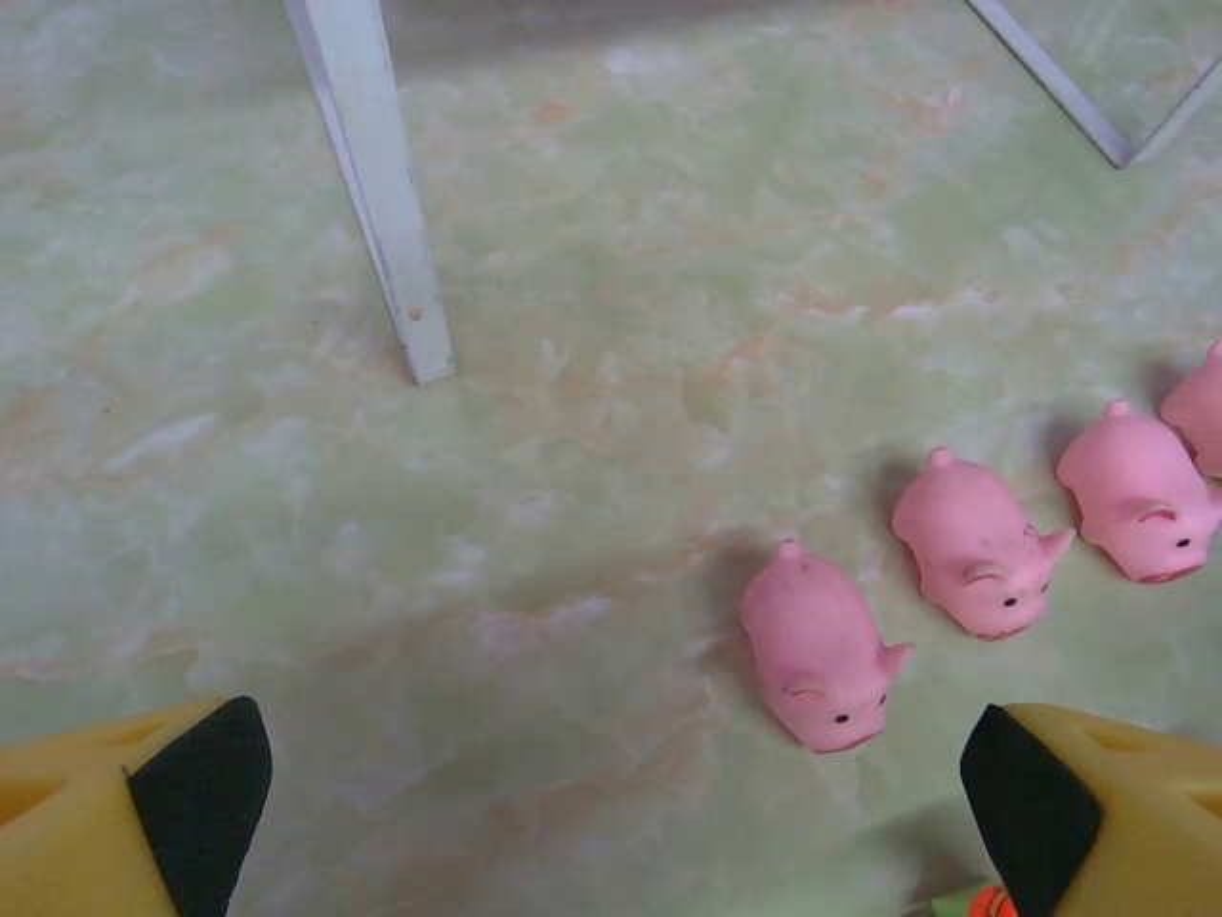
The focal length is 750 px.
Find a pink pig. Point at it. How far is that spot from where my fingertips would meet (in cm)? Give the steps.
Where the fingertips would meet: pixel (619, 692), depth ≈ 9.5 cm
Pink pig: pixel (825, 663), depth ≈ 17.0 cm
Ahead = object depth − fingertip depth = 17.0 − 9.5 = 7.5 cm
Right of the fingertips ≈ 4.8 cm
Down from the fingertips ≈ 1.7 cm
Straight-line distance = √(ahead² + right² + down²) = √(7.5² + 4.8² + 1.7²) = 9.1 cm
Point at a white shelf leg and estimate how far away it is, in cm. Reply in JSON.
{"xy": [340, 33], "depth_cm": 12.6}
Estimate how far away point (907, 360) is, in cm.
24.2
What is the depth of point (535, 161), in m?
0.27
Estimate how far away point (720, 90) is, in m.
0.29
